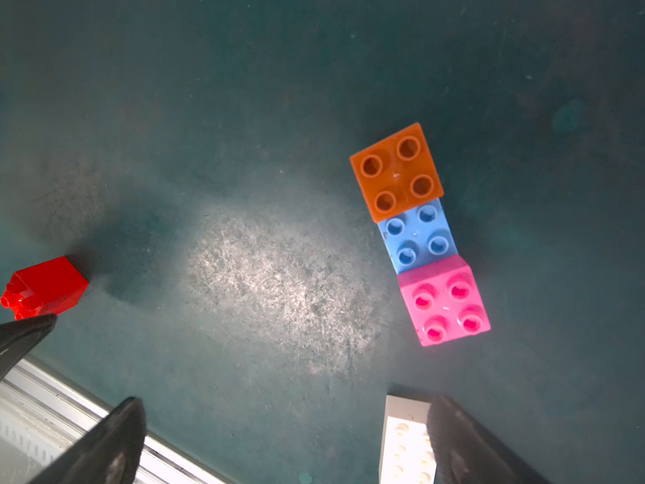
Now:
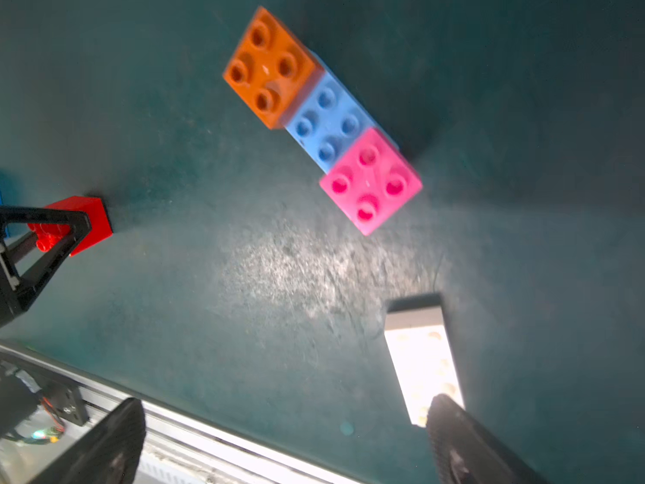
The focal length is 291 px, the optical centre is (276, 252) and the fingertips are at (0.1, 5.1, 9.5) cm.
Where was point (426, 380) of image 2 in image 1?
[407, 465]
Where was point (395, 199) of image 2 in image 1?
[467, 332]
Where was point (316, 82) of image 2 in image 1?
[431, 202]
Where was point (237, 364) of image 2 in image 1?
[212, 390]
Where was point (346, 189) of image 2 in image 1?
[427, 307]
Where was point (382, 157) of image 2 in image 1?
[468, 294]
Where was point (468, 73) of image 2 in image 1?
[535, 238]
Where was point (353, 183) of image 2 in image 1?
[435, 304]
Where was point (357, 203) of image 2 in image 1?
[430, 320]
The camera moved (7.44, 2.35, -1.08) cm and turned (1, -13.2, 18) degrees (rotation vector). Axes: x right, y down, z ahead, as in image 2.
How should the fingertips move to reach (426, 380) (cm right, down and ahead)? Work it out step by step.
Same point in image 1: (407, 465)
Lens distortion: small
With the camera's turn undone = (407, 465) rotated by (-1, 13.2, -18) degrees = (578, 440)
Shift in x = 578 - 426 = 152 px
Pixels from centre = 578 - 276 = 302 px
Depth = (focal length * move right - pixels from centre * move ahead) / shift = (291 * 7.44 - 302 * (-1.08)) / 152 = (2165.04 - (-326.16)) / 152 = 2491.2 / 152 = 16.4 cm
Right of the camera ≈ 8.5 cm
Down from the camera ≈ 6.8 cm
Offset = (right, down, depth) - fingertips = (8.5, 6.8, 16.4) - (0.1, 5.1, 9.5) = (8.4, 1.7, 6.9) cm
Is that point where the fingertips would close? no
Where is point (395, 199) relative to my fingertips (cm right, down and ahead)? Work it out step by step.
Same point in image 1: (467, 332)
Lens distortion: small
With the camera's turn undone = (467, 332) rotated by (-1, 13.2, -18) degrees = (604, 266)
Shift in x = 604 - 395 = 209 px
Pixels from centre = 604 - 276 = 328 px
Depth = (focal length * move right - pixels from centre * move ahead) / shift = (291 * 7.44 - 328 * (-1.08)) / 209 = (2165.04 - (-354.24)) / 209 = 2519.28 / 209 = 12.1 cm
Right of the camera ≈ 5.0 cm
Down from the camera ≈ -2.0 cm
Offset = (right, down, depth) - fingertips = (5.0, -2.0, 12.1) - (0.1, 5.1, 9.5) = (4.9, -7.1, 2.6) cm
Is that point where the fingertips would close? no
